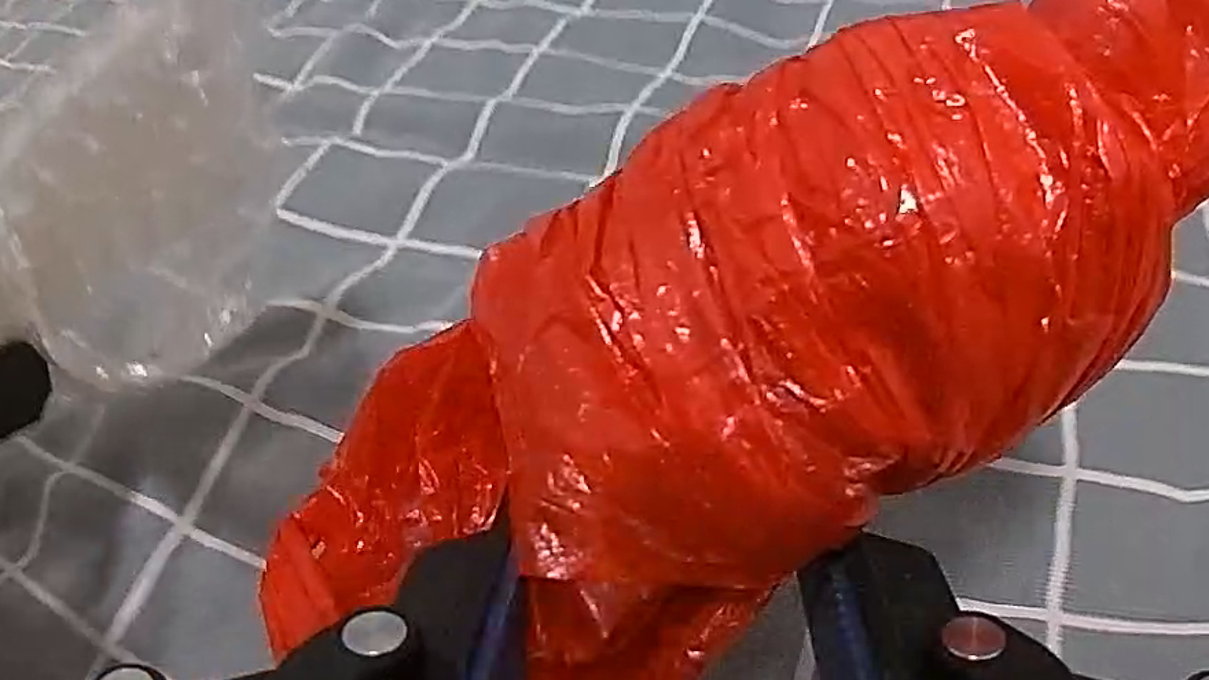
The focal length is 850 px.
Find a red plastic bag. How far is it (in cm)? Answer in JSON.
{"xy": [863, 263], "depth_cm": 7.9}
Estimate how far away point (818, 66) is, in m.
0.091
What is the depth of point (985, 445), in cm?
8.7
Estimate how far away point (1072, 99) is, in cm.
8.1
